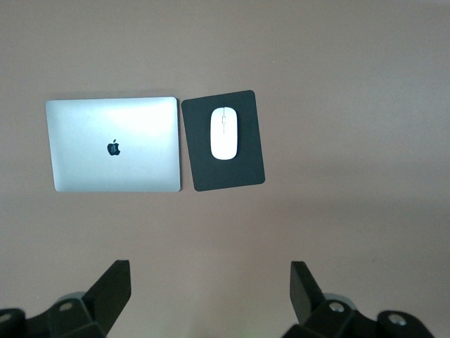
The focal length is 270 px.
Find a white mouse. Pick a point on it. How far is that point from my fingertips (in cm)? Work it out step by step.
Where the fingertips would meet: pixel (210, 275), depth ≈ 16.4 cm
White mouse: pixel (223, 117), depth ≈ 58.6 cm
Ahead = object depth − fingertip depth = 58.6 − 16.4 = 42.2 cm
Right of the fingertips ≈ 0.3 cm
Down from the fingertips ≈ -17.8 cm
Total distance = √(ahead² + right² + down²) = √(42.2² + 0.3² + (-17.8)²) = 45.8 cm
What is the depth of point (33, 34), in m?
0.599
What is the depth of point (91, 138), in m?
0.619
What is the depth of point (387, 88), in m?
0.578
